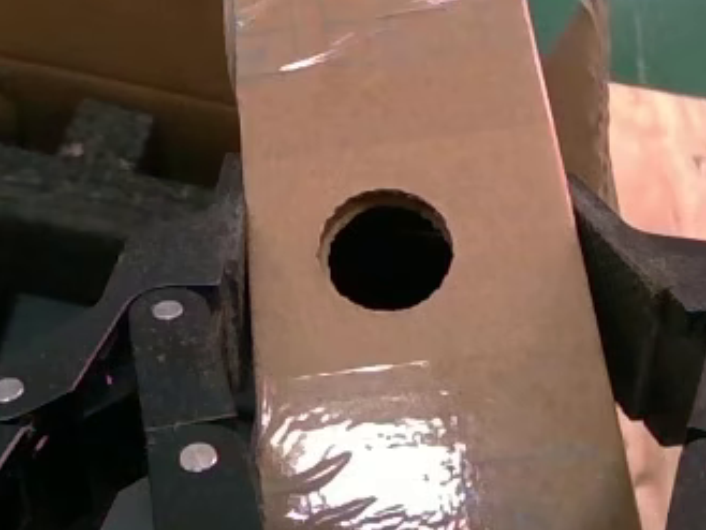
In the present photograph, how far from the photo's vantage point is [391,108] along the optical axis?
5.83 inches

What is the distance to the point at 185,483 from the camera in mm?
91

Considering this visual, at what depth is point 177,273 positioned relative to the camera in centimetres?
12.3

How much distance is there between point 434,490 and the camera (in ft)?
0.422

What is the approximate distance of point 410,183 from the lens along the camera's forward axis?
5.66 inches

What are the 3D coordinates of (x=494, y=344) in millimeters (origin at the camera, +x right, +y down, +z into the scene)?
(20, 11, 136)

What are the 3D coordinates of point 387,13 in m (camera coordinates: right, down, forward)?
(0.006, -0.042, 0.154)

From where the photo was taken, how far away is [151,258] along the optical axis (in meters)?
0.128

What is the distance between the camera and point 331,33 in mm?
153

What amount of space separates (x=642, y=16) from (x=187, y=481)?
22.95 inches

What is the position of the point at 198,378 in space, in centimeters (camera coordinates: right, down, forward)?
(-1.7, 1.2, 10.4)

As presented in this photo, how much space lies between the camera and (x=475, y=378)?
0.134 m

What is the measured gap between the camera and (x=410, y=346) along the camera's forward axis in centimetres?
13.5
